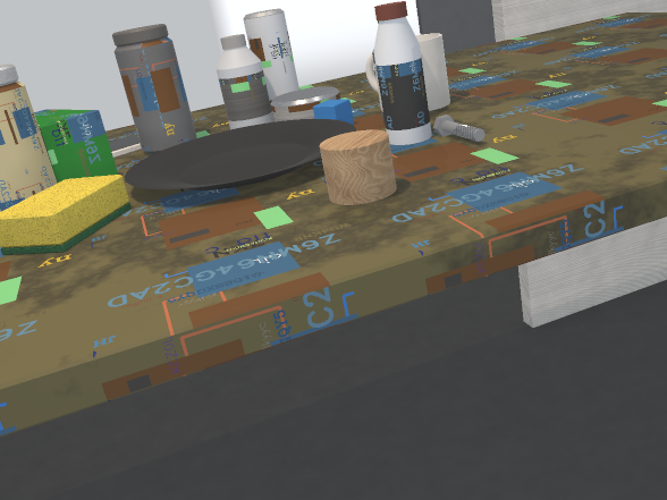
What's the depth of point (143,134) in this frame? (in cm) Return JSON.
=> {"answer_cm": 83.6}
Which of point (259,430) and the can near (272,50) is at the greater distance from the camera? Return JSON.
=> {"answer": "point (259,430)"}
Is point (295,133) further back in the scene than the bottle near (400,76)? Return JSON.
=> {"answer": true}
checking depth order, the bolt near (453,128) or point (60,235) nearer the camera? Return JSON.
=> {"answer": "point (60,235)"}
How far is point (258,98) from me, looking through this camera? (in cm) Return JSON.
=> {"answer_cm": 86.9}
How far off is point (149,151) from whoever took this picture? (in cm) Return JSON.
=> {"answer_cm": 84.3}
what depth is point (45,168) at
(in cm) Return JSON.
=> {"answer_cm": 66.6}
